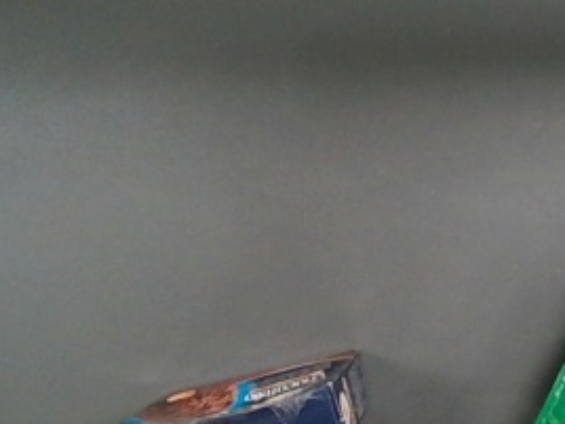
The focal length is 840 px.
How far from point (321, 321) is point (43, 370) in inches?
8.27

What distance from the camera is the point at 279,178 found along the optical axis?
0.63 m

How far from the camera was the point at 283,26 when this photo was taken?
62.7 centimetres

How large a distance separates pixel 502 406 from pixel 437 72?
251mm

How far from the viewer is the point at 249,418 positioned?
50.0 centimetres

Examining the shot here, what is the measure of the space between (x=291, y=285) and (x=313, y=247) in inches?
1.26

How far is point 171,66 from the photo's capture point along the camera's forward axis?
641 mm

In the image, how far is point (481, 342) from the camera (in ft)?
1.97

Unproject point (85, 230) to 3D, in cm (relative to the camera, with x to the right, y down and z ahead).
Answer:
(-14.2, 1.5, 65.2)

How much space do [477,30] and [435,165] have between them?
103 millimetres

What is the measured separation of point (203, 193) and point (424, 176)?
163 millimetres

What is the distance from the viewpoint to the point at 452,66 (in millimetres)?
605

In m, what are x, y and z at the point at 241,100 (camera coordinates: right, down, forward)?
(-0.029, -0.082, 0.632)

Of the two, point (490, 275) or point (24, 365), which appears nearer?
point (490, 275)

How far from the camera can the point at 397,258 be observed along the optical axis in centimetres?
61.2

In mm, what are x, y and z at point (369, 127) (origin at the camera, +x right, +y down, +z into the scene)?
(64, -62, 616)

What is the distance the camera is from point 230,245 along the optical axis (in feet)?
2.08

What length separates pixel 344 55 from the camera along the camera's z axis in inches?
24.38

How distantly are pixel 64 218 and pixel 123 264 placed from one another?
0.06m
